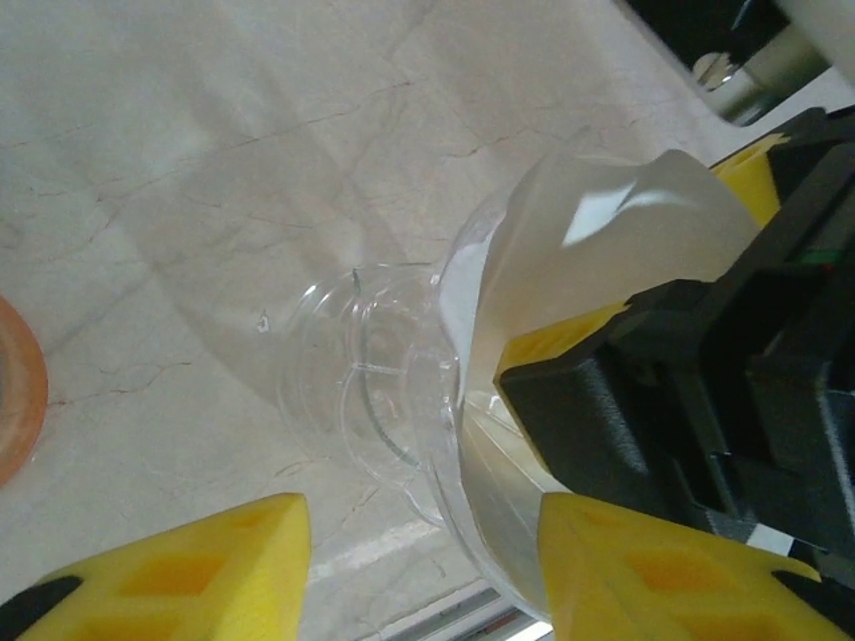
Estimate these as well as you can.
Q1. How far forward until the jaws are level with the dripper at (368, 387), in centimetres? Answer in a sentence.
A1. Looking down the gripper's axis, the fingertips are behind the dripper at (368, 387) by 16.1 centimetres.

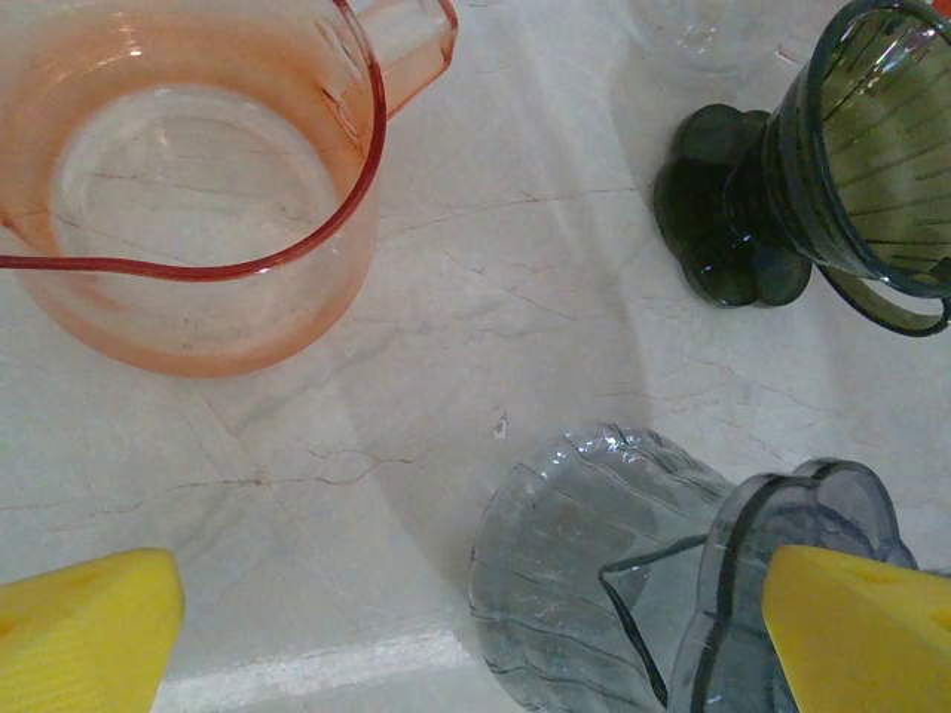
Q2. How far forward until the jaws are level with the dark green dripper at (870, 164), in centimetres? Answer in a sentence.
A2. Looking down the gripper's axis, the fingertips are behind the dark green dripper at (870, 164) by 18.6 centimetres.

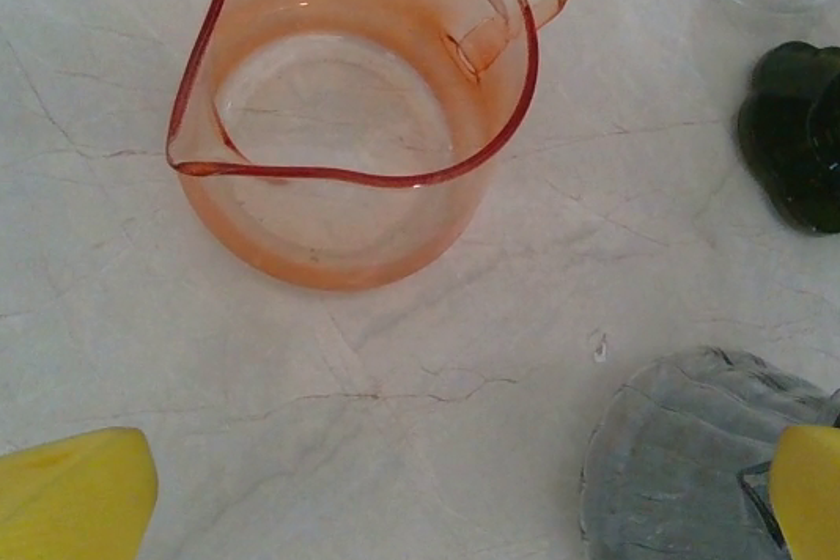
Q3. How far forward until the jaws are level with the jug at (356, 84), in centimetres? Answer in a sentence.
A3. Looking down the gripper's axis, the fingertips are behind the jug at (356, 84) by 15.8 centimetres.

